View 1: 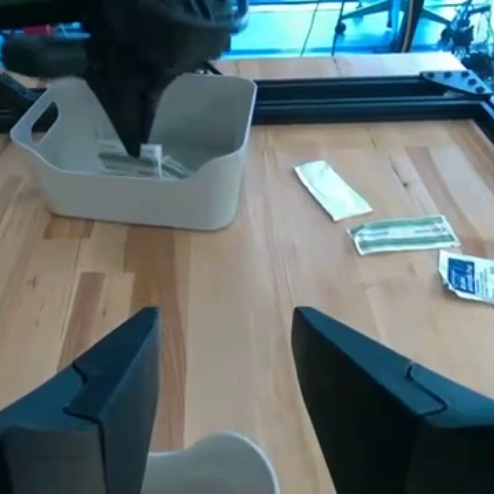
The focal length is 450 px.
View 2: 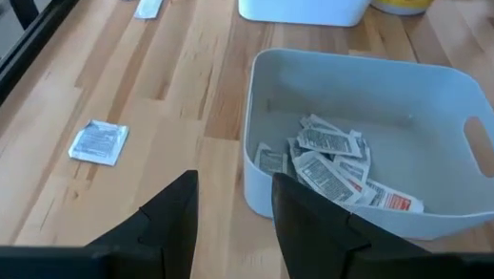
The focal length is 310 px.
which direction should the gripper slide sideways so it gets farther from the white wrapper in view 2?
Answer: right
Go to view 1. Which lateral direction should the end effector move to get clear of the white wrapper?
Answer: left
